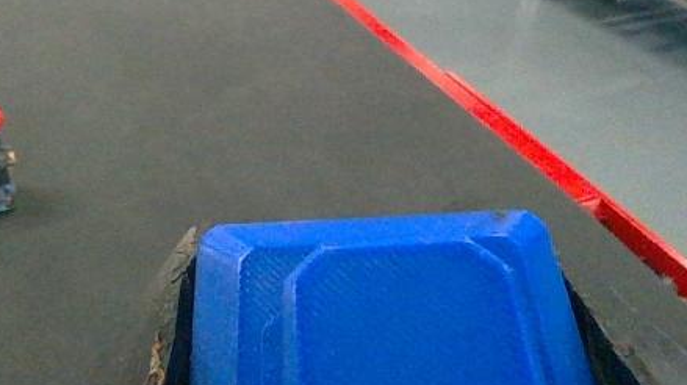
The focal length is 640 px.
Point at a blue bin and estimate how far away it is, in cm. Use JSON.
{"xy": [374, 341], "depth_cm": 6.9}
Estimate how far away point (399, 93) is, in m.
0.667
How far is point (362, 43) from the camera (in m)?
0.762
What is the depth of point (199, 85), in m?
0.639
